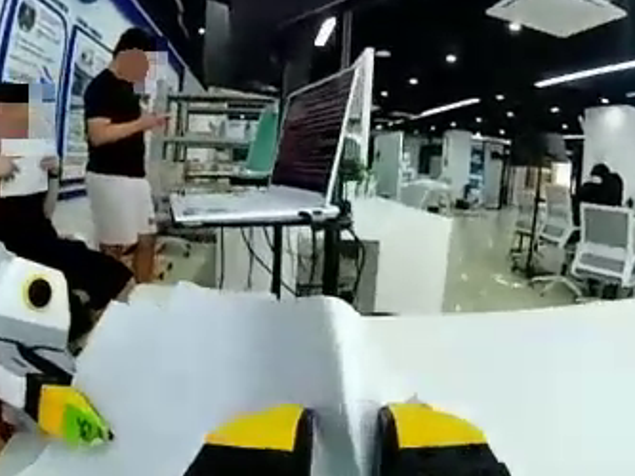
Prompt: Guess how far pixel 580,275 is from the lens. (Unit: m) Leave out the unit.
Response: 2.42

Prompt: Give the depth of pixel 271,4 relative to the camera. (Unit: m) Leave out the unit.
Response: 0.79

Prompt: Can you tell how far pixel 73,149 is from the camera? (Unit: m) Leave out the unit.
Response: 2.40

